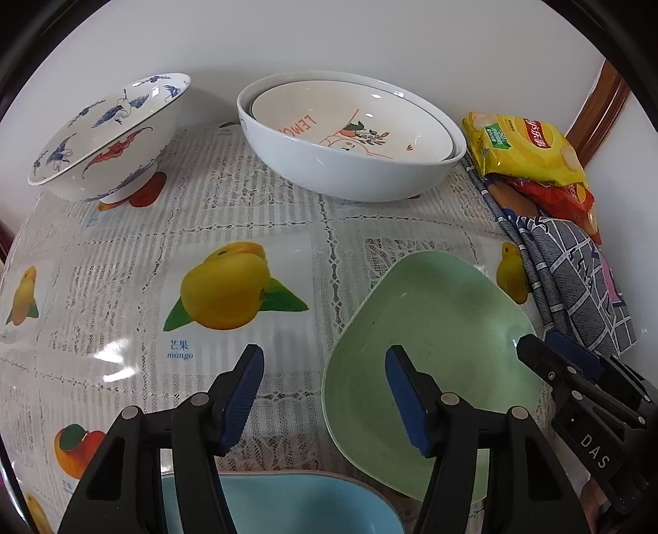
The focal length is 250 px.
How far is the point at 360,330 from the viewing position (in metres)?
0.13

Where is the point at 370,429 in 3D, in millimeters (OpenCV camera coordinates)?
(25, 79, 122)

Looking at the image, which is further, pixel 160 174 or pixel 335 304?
pixel 160 174

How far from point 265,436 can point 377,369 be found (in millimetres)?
74

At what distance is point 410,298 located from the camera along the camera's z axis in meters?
0.16

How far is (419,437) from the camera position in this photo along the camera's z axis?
6.6 cm

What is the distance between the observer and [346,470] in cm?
11.3

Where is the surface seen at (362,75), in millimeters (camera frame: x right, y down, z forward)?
(47, -260, 230)

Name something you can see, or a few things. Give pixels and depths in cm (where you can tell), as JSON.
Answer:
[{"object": "fruit-print tablecloth", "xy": [165, 263], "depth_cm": 15.2}, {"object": "green plate", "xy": [432, 362], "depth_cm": 14.8}, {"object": "blue plate", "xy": [288, 509]}, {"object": "nested white bowls", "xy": [350, 136], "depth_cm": 23.0}]

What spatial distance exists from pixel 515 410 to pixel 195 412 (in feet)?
0.35

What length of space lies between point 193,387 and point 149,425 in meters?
0.06

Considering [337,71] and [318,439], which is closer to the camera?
[318,439]

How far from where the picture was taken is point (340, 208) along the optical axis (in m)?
0.19

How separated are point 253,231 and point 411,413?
0.15m

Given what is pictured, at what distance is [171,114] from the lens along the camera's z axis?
137mm

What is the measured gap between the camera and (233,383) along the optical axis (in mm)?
83

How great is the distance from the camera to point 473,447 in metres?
0.05

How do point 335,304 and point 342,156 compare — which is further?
point 335,304
